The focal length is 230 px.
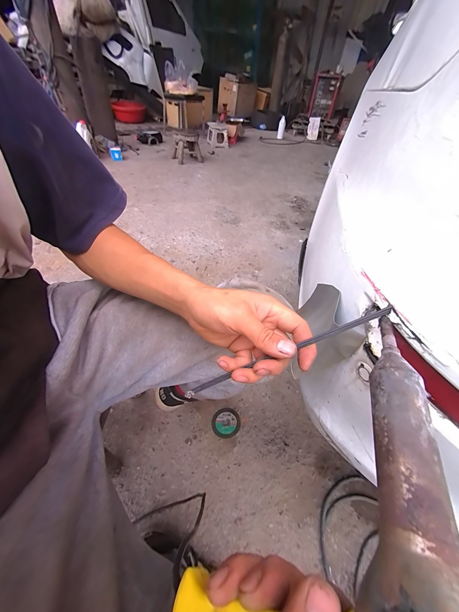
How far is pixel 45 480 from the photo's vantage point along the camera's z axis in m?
0.243

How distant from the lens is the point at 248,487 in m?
0.587

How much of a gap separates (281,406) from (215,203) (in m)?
1.606

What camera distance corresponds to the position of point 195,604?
5.17 inches

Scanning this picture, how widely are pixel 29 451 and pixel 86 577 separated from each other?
0.375 feet

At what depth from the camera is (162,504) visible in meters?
0.544

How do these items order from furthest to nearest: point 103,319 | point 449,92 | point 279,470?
1. point 279,470
2. point 103,319
3. point 449,92

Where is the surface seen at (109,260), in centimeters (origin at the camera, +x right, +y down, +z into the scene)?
(-15.5, -5.9, 29.6)

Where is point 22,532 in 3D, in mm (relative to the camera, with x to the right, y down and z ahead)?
(-185, 202, 204)

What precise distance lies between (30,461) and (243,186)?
237.3 cm

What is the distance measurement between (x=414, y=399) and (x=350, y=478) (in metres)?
0.654

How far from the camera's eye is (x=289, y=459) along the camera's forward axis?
25.07 inches

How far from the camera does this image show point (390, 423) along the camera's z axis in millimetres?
139

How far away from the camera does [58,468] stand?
256mm

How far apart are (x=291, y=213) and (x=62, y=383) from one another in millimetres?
1840

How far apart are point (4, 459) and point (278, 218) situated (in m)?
1.773

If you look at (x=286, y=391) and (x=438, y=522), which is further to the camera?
(x=286, y=391)

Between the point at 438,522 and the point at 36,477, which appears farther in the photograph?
the point at 36,477

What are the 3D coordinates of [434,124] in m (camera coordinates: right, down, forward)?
(0.172, -0.153, 0.192)

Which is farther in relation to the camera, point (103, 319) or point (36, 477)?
point (103, 319)

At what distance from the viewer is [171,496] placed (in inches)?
21.83

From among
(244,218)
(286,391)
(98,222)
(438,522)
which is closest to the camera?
(438,522)

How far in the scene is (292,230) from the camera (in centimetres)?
159.3
